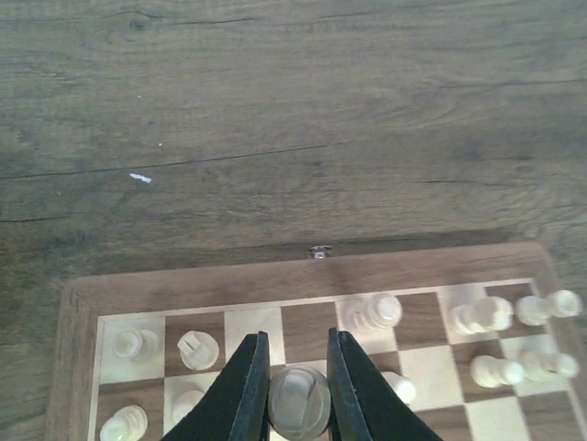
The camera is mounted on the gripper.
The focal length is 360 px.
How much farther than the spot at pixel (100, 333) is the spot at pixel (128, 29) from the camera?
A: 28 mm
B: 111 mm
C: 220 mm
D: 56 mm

B

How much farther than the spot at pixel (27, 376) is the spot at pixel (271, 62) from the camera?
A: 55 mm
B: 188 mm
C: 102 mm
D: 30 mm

C

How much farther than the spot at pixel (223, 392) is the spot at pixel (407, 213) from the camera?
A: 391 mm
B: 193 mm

B

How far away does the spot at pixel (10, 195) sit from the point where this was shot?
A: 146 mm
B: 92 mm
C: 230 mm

C

